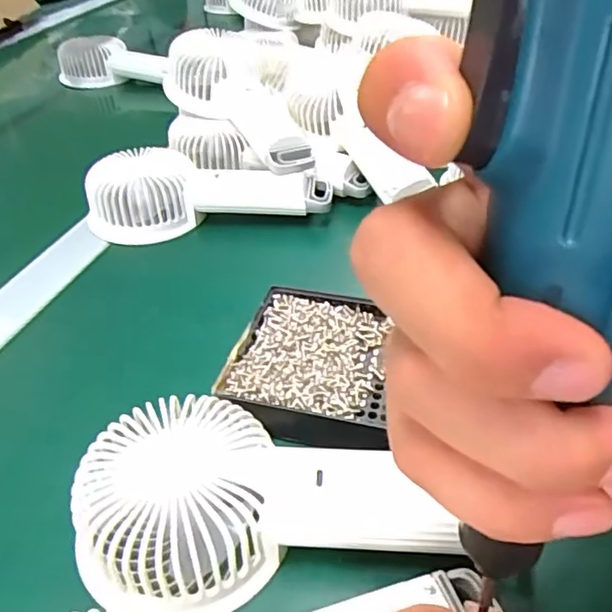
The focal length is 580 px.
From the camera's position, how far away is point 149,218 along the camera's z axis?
1.359 ft

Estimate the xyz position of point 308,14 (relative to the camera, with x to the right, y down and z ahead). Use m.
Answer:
(0.003, -0.328, 0.650)

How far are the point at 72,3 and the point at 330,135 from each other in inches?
30.94

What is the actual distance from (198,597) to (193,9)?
129.7 cm

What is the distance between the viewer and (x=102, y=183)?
16.05 inches

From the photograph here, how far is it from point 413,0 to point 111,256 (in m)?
0.923

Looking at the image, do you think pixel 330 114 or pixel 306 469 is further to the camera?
pixel 330 114

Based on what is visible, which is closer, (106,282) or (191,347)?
(191,347)

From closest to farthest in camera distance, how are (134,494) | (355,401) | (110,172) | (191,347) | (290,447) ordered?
(134,494) < (290,447) < (355,401) < (191,347) < (110,172)

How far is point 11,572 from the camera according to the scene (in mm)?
250

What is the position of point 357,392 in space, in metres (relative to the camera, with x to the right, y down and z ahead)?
(0.025, 0.042, 0.283)

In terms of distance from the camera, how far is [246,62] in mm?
485

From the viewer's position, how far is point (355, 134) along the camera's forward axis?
0.444m

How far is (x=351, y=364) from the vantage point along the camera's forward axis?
0.297 m

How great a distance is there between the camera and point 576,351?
3.83 inches

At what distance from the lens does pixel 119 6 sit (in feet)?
3.533

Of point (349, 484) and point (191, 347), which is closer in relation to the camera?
point (349, 484)

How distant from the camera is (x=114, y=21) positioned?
1.092 m

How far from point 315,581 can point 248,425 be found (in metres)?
0.068

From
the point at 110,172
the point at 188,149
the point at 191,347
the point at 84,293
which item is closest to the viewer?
the point at 191,347

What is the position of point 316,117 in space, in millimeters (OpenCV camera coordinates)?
(8, -148, 453)

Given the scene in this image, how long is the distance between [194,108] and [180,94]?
1.7 cm

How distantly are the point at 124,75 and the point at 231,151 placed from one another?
0.931 feet
